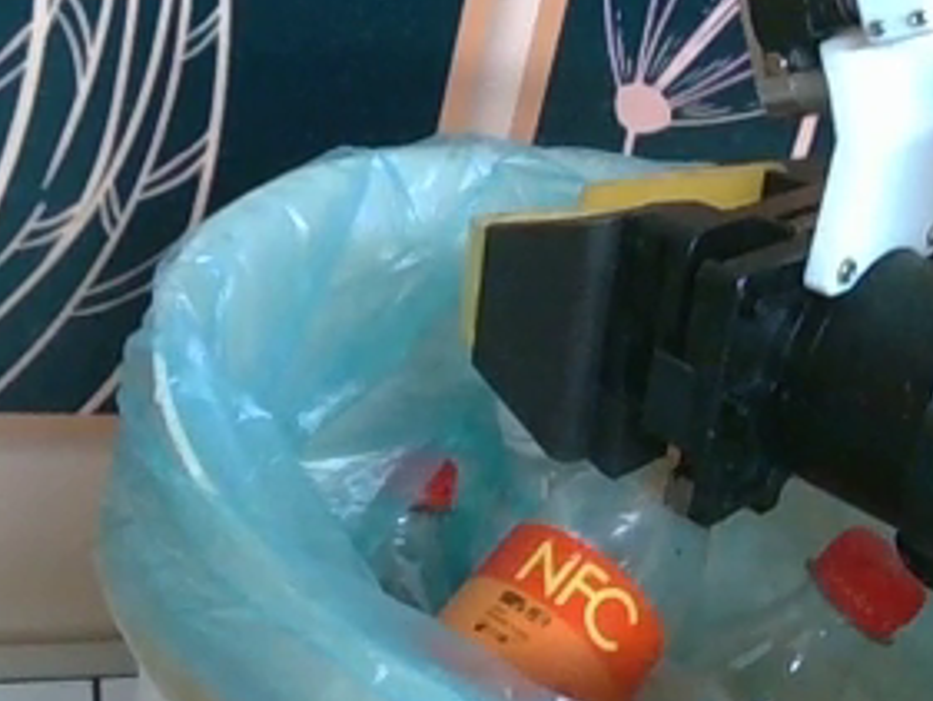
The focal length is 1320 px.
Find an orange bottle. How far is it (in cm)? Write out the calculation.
Position in the image: (559, 599)
Edge pixels: (518, 528), (669, 624)
Size in the image = √((669 - 518)² + (624 - 528)²) = 179 px
Real size ≈ 5.1 cm
Depth = focal length × real size / size in the image = 1320 × 5.1 / 179 = 37.6 cm
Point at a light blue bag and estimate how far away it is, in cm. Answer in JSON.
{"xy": [197, 486], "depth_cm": 26.3}
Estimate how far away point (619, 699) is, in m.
0.367
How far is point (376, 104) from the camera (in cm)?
53.7
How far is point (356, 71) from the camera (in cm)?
52.8
